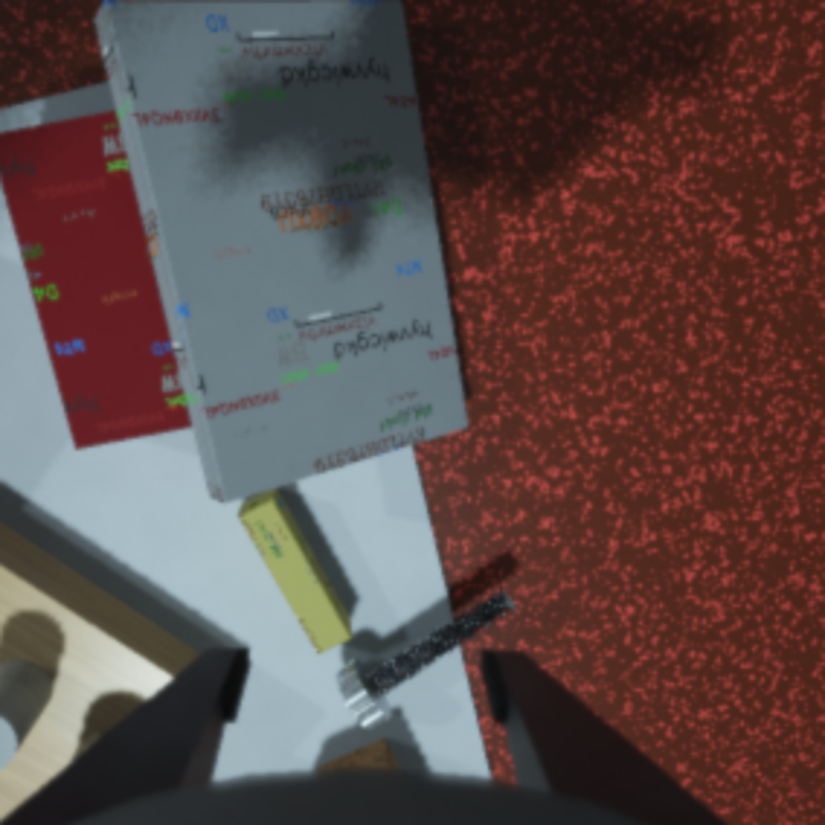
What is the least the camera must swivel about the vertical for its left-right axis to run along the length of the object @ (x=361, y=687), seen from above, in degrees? Roughly 34 deg.
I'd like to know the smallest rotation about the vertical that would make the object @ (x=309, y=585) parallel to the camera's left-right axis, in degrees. Roughly 63 deg.
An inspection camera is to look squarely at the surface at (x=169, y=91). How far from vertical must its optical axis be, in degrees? Roughly 27 deg.
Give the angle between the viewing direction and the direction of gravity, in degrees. Roughly 11 deg.
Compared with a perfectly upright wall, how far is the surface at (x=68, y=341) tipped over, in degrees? Roughly 90 deg.
